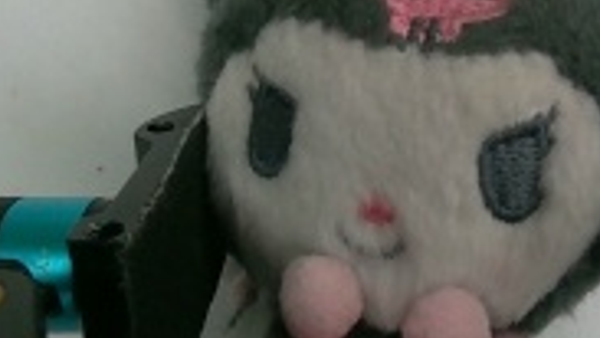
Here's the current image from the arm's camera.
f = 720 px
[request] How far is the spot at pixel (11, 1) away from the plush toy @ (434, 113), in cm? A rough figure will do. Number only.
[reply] 9
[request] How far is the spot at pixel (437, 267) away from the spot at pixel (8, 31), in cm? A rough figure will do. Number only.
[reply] 10
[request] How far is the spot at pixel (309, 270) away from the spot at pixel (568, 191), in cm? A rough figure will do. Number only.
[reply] 3
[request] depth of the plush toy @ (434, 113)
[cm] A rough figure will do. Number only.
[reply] 7
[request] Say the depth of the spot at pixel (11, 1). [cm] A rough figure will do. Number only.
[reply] 13
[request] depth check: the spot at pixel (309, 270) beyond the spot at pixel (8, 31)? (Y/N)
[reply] N
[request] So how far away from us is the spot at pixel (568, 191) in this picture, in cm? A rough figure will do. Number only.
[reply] 7
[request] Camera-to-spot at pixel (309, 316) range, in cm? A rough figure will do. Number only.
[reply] 7
